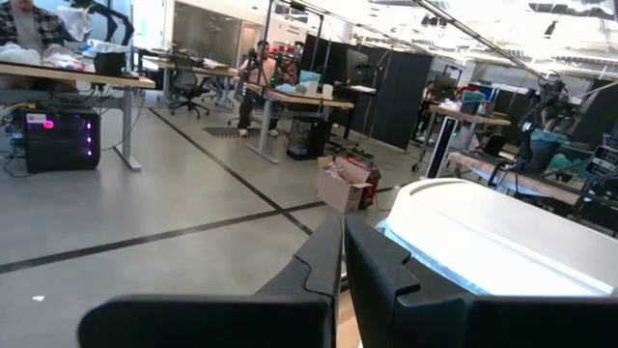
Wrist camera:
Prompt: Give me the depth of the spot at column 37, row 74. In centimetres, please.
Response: About 202.5 centimetres

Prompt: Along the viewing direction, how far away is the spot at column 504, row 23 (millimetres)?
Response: About 4494 millimetres

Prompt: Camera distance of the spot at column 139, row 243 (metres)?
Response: About 1.892 metres

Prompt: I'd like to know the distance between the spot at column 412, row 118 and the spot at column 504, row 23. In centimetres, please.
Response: About 189.6 centimetres

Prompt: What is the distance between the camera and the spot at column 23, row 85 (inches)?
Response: About 91.2 inches

